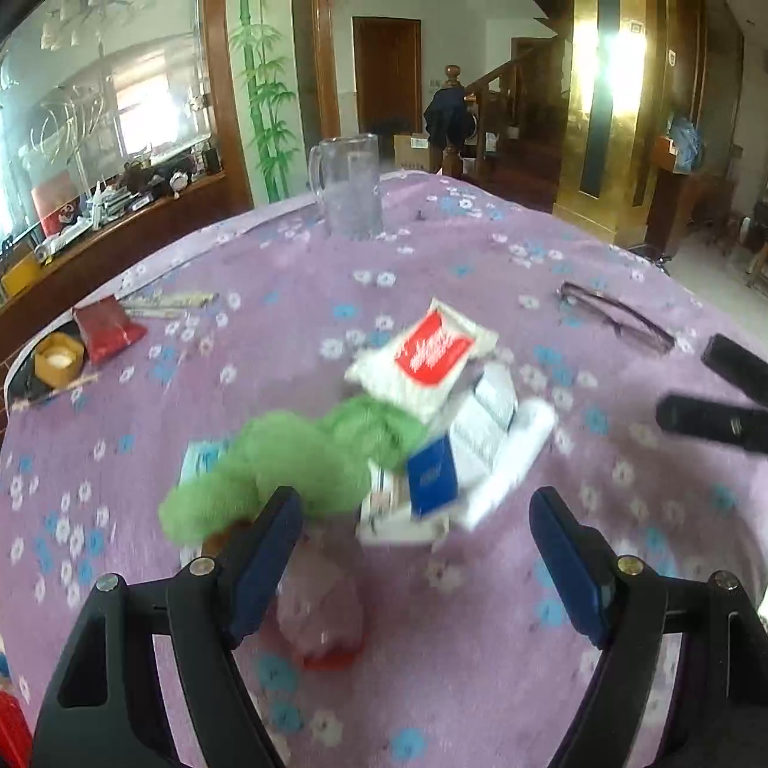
If I drew a straight line from the red packet at pixel 116,334 to the red label at pixel 427,355, how long would it be? Round it. Spell it out.
Thirty-nine centimetres.
Measure the width of the red label from the image. Round it. Spell it out.
Four centimetres.
Okay, the red packet at pixel 116,334 versus the red label: which one's closer to the camera?
The red label.
